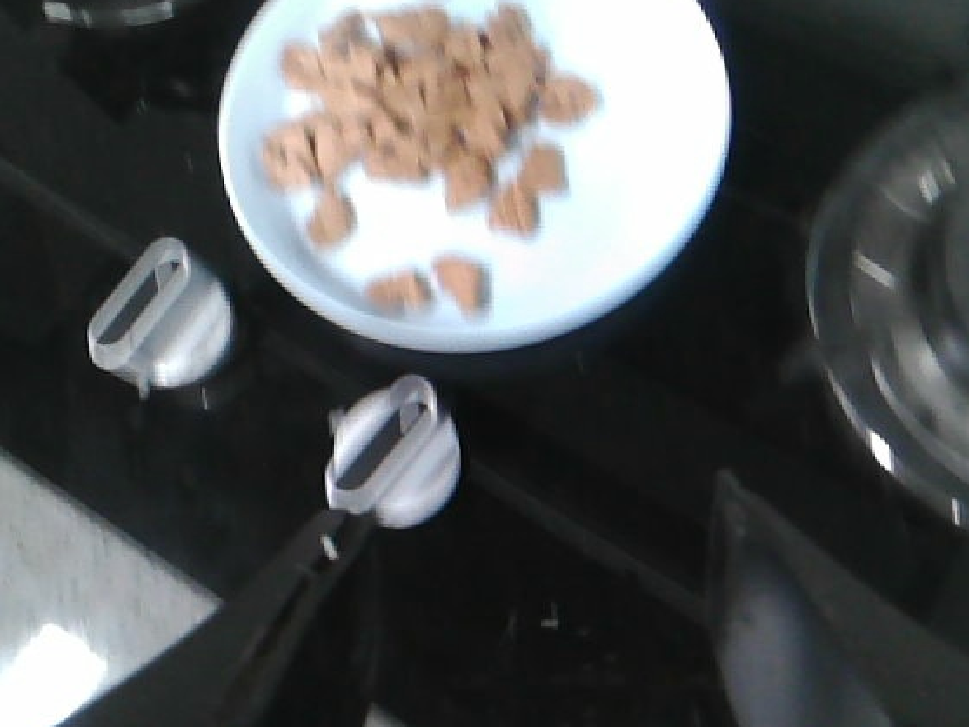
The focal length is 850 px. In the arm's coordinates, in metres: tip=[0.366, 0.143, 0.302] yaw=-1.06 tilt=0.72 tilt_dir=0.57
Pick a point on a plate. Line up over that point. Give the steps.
Plate: pixel (618, 20)
Where the gripper would land: (575, 618)
Offset right in the picture: about 0.027 m
Offset up in the picture: about 0.223 m
Picture right, in the arm's axes = (cos(yaw), sin(yaw)) = (cos(-1.06), sin(-1.06)) = (0.489, -0.872)
Picture up, in the arm's axes = (-sin(yaw), cos(yaw)) = (0.872, 0.489)
Move = offset right * picture right + offset up * picture up = 0.027 * (0.489, -0.872) + 0.223 * (0.872, 0.489) = (0.208, 0.086) m
Target = tip + move = (0.366, 0.143) + (0.208, 0.086) = (0.574, 0.229) m
Length of the move = sqrt(0.208^2 + 0.086^2) = 0.225 m
Already lined up (within 0.02 m)? 0.225 >= 0.02, so no
